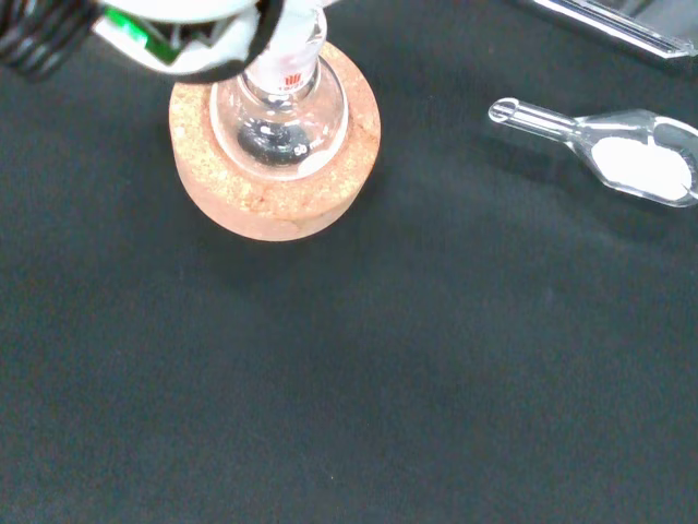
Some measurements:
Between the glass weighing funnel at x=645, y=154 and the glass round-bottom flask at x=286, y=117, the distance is six inches.
